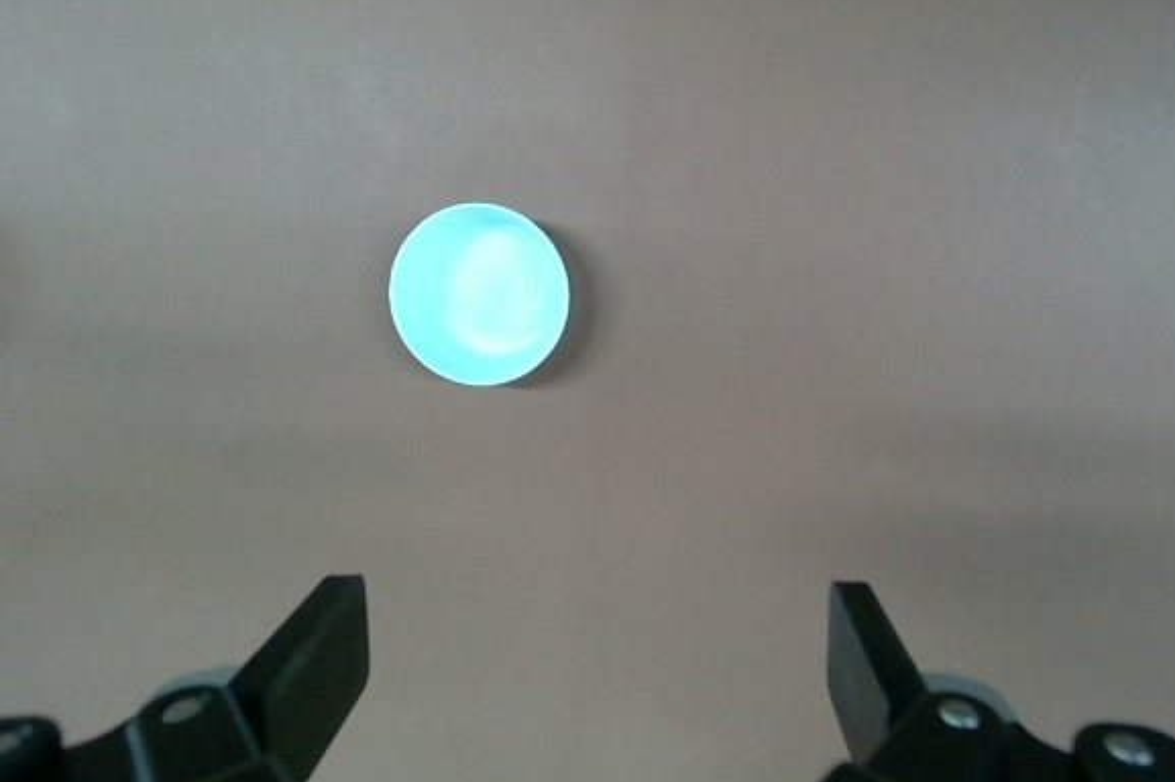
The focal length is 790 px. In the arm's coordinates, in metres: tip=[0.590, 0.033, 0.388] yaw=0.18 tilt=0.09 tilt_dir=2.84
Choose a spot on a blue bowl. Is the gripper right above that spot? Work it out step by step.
Blue bowl: at (479, 292)
Where the gripper would land: (681, 356)
Error right in the image ≈ -0.141 m
Error up in the image ≈ 0.046 m
Image right, in the arm's axes = (cos(yaw), sin(yaw)) = (cos(0.18), sin(0.18)) = (0.984, 0.179)
Image up, in the arm's axes = (-sin(yaw), cos(yaw)) = (-0.179, 0.984)
Move = error right · image right + error up · image up = -0.141 · (0.984, 0.179) + 0.046 · (-0.179, 0.984) = (-0.147, 0.020) m
Goal = tip + move = (0.590, 0.033) + (-0.147, 0.020) = (0.443, 0.053) m
Length of the move = √((-0.147)² + 0.020²) = 0.148 m
Lined up (within 0.02 m)? 0.148 ≥ 0.02, so no
